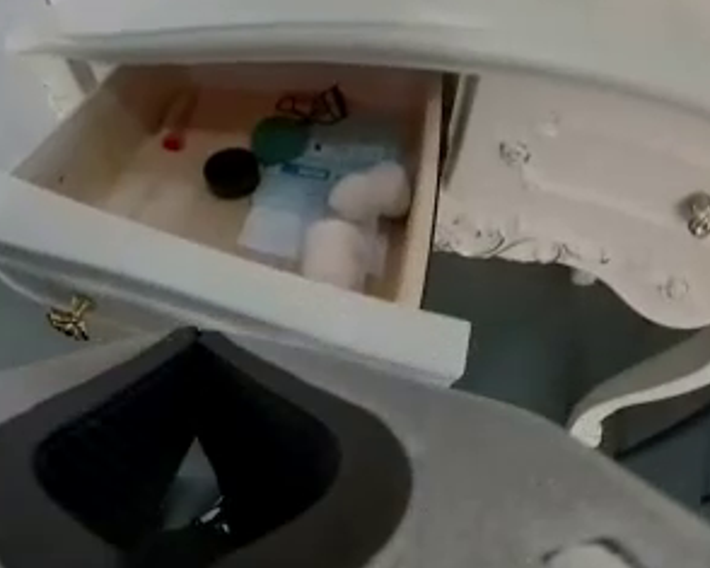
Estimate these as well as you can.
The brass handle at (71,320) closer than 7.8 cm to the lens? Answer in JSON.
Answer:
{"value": false}
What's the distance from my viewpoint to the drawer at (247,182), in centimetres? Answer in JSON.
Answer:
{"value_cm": 29.0}
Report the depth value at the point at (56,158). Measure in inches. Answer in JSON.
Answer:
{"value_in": 8.8}
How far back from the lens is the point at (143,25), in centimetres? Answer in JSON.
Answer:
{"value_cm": 19.6}
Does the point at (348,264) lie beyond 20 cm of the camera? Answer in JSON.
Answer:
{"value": true}
